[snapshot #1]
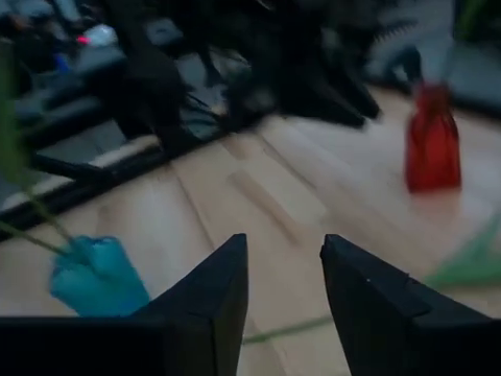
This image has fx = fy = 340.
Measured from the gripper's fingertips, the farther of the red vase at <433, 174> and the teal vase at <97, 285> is the red vase.
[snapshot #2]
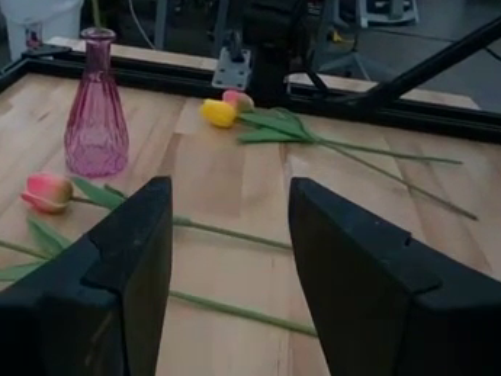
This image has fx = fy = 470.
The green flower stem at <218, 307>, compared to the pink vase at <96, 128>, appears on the right side in the image.
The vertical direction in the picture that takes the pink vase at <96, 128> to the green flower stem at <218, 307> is down.
